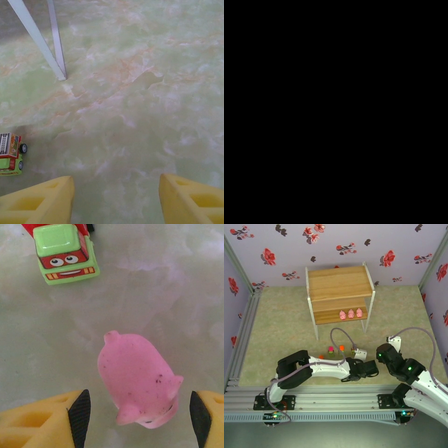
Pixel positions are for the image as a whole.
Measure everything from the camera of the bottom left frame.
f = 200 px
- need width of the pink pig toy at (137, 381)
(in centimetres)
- 3.7 centimetres
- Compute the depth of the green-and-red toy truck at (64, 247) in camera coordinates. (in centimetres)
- 9.1 centimetres
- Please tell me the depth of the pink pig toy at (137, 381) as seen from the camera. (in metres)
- 0.086 metres
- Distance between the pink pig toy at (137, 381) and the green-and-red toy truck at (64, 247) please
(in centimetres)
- 6.8 centimetres
